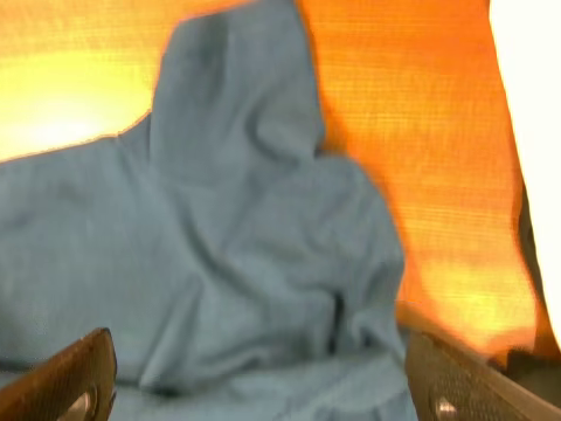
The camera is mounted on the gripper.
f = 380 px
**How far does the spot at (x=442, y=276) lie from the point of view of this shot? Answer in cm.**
29.4cm.

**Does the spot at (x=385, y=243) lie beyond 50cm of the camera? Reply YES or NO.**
NO.

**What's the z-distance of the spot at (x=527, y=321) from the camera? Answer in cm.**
28.3cm.

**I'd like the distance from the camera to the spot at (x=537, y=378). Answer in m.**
0.266m.

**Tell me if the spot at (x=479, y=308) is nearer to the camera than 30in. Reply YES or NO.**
YES.

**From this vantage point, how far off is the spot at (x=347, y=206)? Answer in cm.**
30.7cm.

